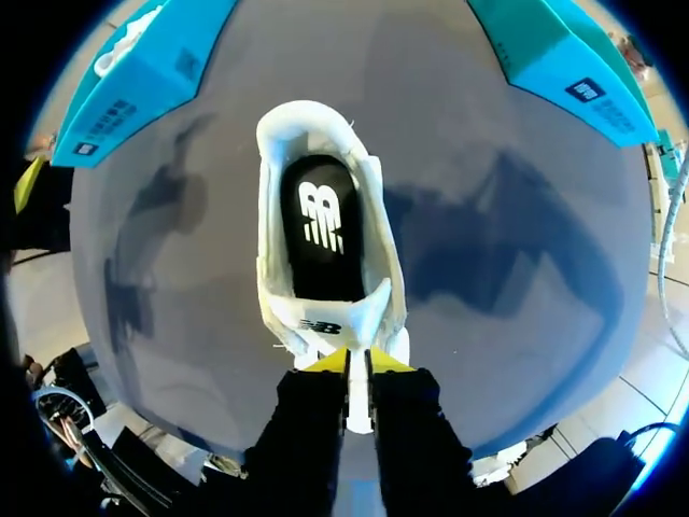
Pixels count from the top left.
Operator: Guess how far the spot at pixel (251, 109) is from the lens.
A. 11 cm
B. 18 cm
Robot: B
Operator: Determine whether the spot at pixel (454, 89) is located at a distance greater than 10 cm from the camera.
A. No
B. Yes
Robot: B
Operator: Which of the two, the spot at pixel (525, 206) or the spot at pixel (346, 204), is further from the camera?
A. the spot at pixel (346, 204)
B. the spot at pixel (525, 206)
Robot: B
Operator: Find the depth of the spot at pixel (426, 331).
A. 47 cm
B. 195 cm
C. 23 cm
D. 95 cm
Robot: C
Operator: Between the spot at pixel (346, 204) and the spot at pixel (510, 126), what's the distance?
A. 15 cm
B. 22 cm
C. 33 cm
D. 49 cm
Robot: B
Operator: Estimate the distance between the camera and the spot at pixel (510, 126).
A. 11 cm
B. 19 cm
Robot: B
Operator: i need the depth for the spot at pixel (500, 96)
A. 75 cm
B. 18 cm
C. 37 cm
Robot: B
